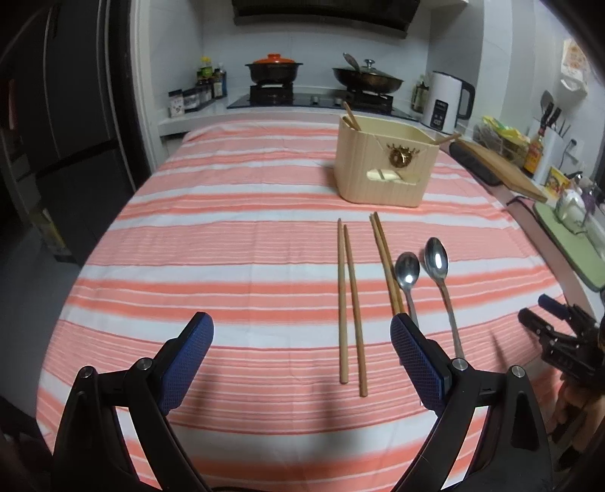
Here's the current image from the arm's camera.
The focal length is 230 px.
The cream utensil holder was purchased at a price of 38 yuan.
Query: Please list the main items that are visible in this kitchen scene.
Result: The visible items include a striped tablecloth, chopsticks, two spoons, a cream utensil holder, cookware on a stove, an electric kettle, bottles, and cutting boards.
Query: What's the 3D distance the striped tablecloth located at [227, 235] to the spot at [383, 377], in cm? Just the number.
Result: 25.9
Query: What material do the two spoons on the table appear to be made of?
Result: The two spoons appear to be made of metal.
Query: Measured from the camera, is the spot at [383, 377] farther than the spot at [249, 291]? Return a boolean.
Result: False
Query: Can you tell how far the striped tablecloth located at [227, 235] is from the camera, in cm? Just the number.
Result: 31.1
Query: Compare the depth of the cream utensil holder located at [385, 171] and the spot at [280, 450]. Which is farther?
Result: cream utensil holder located at [385, 171]
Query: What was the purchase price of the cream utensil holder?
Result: The purchase price of the cream utensil holder was 38 yuan.
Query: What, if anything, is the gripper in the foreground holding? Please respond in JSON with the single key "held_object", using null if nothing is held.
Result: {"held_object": null}
